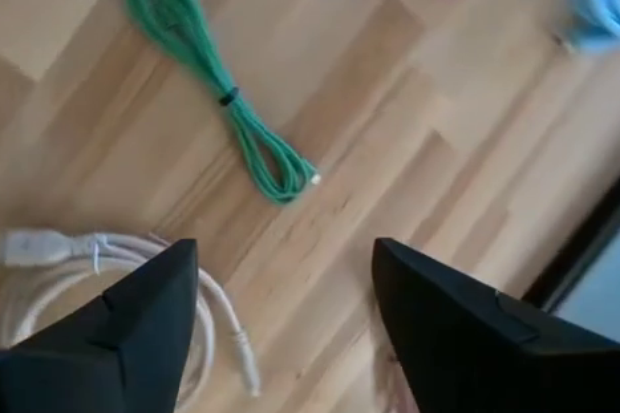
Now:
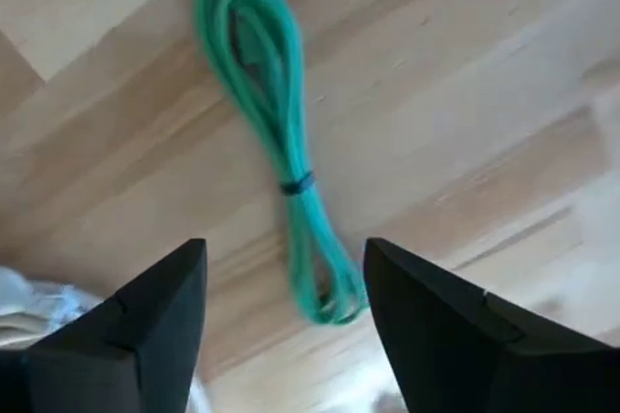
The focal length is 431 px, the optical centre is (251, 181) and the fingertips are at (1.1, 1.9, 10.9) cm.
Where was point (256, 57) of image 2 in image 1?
[174, 20]
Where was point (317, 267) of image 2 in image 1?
[267, 157]
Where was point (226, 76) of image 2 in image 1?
[160, 39]
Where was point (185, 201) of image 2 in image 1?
[160, 139]
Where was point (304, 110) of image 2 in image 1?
[217, 48]
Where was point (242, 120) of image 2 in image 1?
[179, 66]
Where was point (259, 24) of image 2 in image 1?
out of view
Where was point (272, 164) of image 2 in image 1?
[210, 89]
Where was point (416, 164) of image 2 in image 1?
[302, 63]
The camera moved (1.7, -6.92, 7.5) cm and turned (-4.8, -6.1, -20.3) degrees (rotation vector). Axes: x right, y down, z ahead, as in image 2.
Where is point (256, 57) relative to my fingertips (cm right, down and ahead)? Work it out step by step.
In image 1: (174, 20)
Lens distortion: small
Without the rotation = (174, 20) rotated by (4.8, 6.1, 20.3) degrees = (286, -30)
Disparity in y = -30 - 57 = -87 px
Pixels from centre = -30 - 181 = -211 px
Depth = (focal length * move down - pixels from centre * move ahead) / disparity = (431 * (-6.92) - (-211) * 7.5) / (-87) = (-2982.52 - (-1582.5)) / (-87) = -1400.02 / (-87) = 16.1 cm
Right of the camera = (x - centre x) * depth / focal length = (256 - 251) * 16.1 / 431 = 0.2 cm
Down from the camera = (y - centre y) * depth / focal length = (57 - 181) * 16.1 / 431 = -4.6 cm
From the fingertips = (right, down, depth) - fingertips = (0.2, -4.6, 16.1) - (1.1, 1.9, 10.9) = (-0.9, -6.5, 5.2) cm
Between the fingers? no
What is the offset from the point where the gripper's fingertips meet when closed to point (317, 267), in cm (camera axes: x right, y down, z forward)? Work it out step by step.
In image 1: (267, 157)
Lens distortion: small
Without the rotation = (267, 157) rotated by (4.8, 6.1, 20.3) degrees = (327, 136)
Disparity in y = 136 - 267 = -131 px
Pixels from centre = 136 - 181 = -45 px
Depth = (focal length * move down - pixels from centre * move ahead) / disparity = (431 * (-6.92) - (-45) * 7.5) / (-131) = (-2982.52 - (-337.5)) / (-131) = -2645.02 / (-131) = 20.2 cm
Right of the camera = (x - centre x) * depth / focal length = (317 - 251) * 20.2 / 431 = 3.1 cm
Down from the camera = (y - centre y) * depth / focal length = (267 - 181) * 20.2 / 431 = 4.0 cm
From the fingertips = (right, down, depth) - fingertips = (3.1, 4.0, 20.2) - (1.1, 1.9, 10.9) = (2.0, 2.1, 9.3) cm
Between the fingers? no
